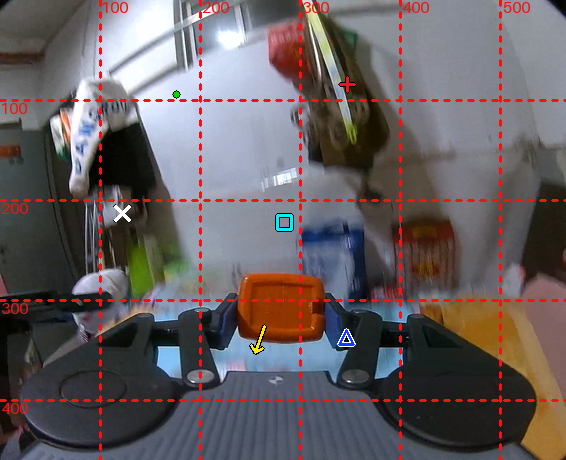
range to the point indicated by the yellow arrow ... 34 centimeters.
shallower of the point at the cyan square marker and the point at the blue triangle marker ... The point at the blue triangle marker.
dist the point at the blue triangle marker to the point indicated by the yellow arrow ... 28 centimeters.
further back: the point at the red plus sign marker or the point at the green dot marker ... The point at the green dot marker.
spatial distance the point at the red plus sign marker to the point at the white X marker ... 125 centimeters.
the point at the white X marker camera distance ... 126 centimeters.
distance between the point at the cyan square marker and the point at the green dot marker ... 85 centimeters.
